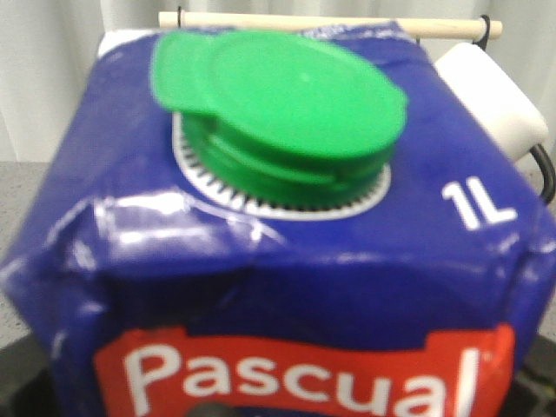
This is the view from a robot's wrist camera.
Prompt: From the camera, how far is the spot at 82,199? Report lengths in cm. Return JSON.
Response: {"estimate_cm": 6.7}

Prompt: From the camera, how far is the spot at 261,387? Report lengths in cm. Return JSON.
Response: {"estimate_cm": 7.4}

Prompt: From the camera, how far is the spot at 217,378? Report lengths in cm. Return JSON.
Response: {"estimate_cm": 7.3}

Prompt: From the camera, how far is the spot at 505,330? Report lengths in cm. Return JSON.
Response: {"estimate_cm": 7.1}

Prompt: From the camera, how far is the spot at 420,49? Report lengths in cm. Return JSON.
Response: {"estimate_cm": 10.9}

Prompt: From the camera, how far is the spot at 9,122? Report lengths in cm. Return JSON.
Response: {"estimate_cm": 46.2}

